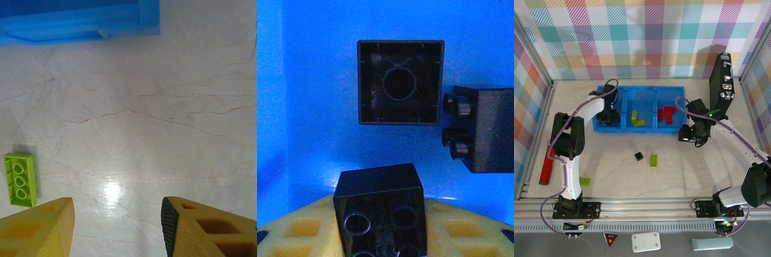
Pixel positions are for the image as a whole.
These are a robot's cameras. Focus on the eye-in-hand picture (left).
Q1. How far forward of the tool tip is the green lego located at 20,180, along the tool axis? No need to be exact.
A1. 128 millimetres

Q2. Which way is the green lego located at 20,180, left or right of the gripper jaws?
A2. Left

